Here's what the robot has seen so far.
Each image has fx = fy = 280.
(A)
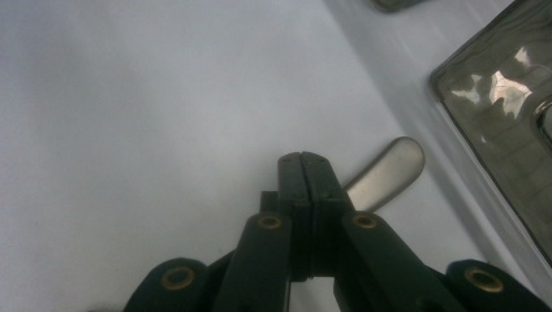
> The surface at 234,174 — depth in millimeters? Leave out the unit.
112
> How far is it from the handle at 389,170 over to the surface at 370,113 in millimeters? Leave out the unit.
27
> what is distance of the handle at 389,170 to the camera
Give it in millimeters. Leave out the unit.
117
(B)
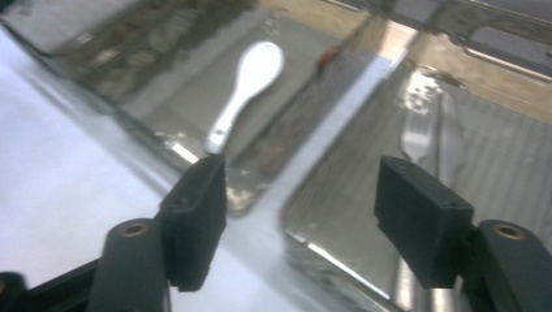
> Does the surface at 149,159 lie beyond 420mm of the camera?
No
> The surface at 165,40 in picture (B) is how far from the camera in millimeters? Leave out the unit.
300
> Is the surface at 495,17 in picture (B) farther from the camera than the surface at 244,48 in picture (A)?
Yes
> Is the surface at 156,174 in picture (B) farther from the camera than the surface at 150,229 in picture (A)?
Yes
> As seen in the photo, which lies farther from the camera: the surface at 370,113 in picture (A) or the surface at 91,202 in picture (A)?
surface at 370,113 in picture (A)
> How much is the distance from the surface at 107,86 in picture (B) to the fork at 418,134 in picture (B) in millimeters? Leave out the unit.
301
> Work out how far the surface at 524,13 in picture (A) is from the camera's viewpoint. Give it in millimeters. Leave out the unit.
88
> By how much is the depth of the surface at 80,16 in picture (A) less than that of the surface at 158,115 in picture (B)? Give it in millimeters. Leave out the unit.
165
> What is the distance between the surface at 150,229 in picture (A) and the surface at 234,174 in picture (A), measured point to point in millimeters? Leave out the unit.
37
